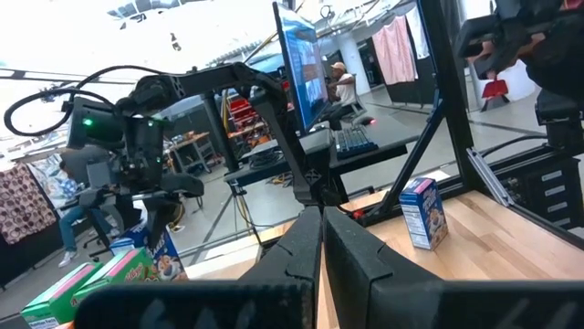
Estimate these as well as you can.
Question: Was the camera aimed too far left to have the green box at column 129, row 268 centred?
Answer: no

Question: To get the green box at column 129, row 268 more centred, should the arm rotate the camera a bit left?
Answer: yes

